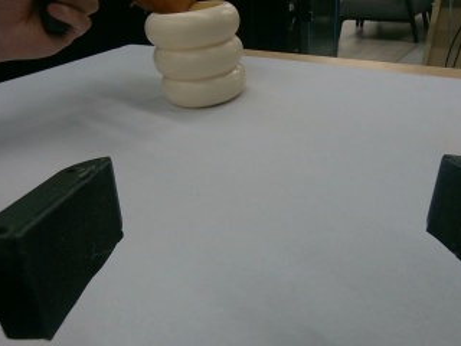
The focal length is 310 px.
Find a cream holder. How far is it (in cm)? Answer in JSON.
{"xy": [193, 39], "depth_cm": 31.4}
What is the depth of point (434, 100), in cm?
31.6
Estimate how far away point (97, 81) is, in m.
0.498
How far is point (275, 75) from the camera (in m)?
0.432
